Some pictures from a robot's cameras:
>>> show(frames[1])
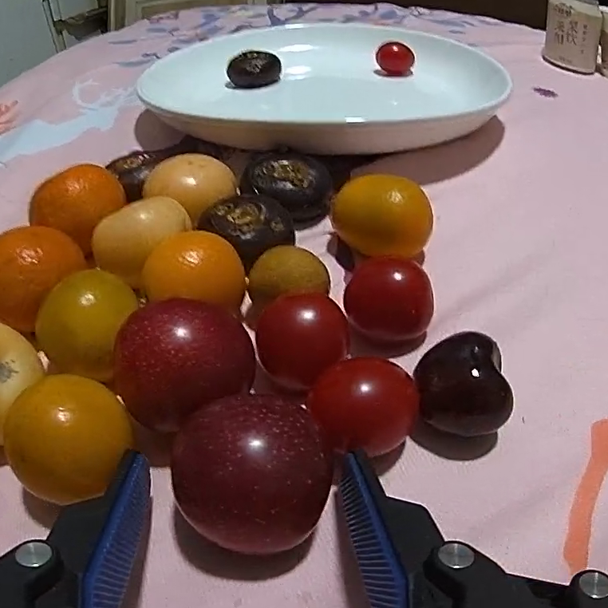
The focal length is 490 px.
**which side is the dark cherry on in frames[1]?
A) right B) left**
A) right

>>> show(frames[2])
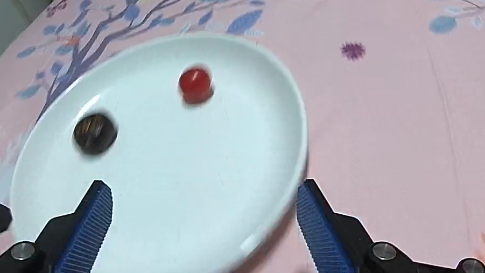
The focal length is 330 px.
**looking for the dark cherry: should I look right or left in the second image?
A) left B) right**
A) left

